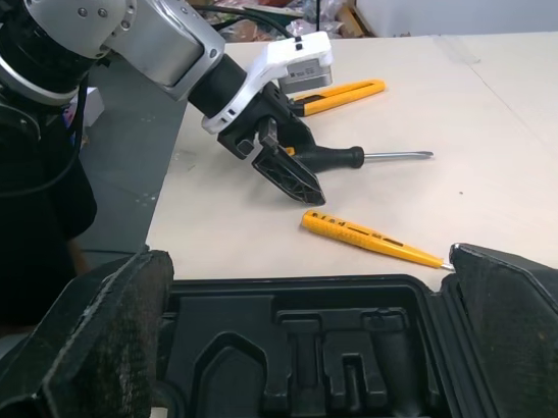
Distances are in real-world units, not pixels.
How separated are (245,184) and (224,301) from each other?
0.143 metres

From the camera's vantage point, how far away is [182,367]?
223 mm

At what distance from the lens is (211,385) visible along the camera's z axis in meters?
0.223

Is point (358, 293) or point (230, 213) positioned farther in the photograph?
point (230, 213)

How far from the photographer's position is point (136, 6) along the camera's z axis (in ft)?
0.843

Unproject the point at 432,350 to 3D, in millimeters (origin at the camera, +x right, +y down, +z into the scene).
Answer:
(84, 78, 217)

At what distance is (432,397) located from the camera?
0.203 meters

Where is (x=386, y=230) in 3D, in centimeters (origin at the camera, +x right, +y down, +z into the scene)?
(8.6, 1.8, 32.0)

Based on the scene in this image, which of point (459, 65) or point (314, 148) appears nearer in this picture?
point (314, 148)

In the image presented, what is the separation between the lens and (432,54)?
23.23 inches

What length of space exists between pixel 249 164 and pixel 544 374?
0.348 m

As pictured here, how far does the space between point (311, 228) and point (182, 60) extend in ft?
0.517

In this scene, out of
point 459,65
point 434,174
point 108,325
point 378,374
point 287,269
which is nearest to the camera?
point 108,325

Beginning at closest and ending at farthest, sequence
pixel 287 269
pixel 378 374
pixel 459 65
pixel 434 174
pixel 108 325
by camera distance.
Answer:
1. pixel 108 325
2. pixel 378 374
3. pixel 287 269
4. pixel 434 174
5. pixel 459 65

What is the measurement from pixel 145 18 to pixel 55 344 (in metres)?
0.256

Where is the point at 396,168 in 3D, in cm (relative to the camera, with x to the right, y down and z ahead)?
(11.2, -3.8, 38.2)

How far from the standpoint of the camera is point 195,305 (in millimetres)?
253

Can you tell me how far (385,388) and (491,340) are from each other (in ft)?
0.479

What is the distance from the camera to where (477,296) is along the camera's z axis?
8.7 centimetres

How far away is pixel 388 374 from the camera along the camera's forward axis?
0.217 metres

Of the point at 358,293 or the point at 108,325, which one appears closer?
the point at 108,325

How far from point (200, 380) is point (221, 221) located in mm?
142

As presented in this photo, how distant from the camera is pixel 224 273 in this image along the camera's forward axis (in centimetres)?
29.5
